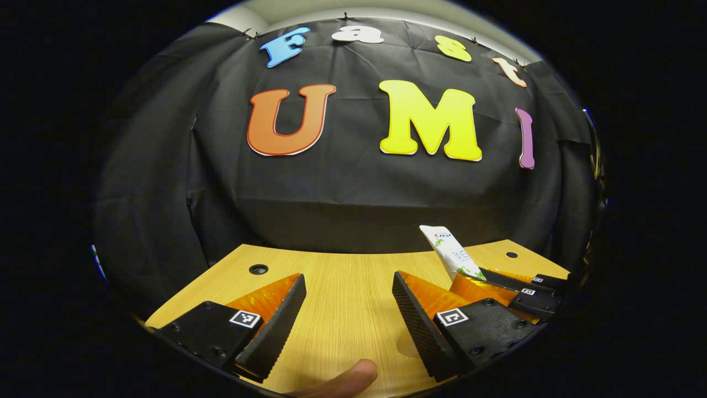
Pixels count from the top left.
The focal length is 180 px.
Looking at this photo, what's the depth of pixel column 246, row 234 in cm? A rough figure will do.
49 centimeters from the camera.
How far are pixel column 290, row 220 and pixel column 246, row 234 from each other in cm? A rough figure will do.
About 17 centimeters, straight-line.
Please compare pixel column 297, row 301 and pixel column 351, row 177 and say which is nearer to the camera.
I'd say pixel column 297, row 301.
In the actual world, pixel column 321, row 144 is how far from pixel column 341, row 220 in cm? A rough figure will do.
The distance is about 25 centimeters.
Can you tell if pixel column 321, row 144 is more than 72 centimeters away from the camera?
no
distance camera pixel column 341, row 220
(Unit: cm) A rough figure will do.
I'd estimate 48 centimeters.
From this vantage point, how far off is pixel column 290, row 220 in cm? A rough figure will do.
Its depth is about 48 centimeters.
